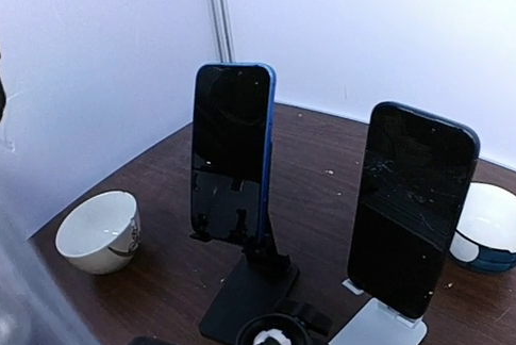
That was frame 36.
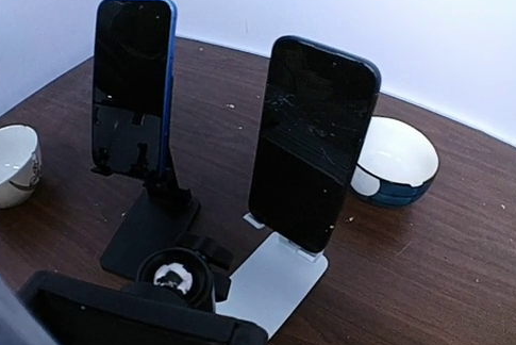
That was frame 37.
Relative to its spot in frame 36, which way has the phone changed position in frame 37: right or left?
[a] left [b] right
[a] left
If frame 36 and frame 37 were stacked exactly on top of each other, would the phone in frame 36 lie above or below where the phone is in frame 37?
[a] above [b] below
[b] below
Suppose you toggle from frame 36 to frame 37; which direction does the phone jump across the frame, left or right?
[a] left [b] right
[a] left
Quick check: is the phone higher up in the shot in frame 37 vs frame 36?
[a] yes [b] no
[a] yes
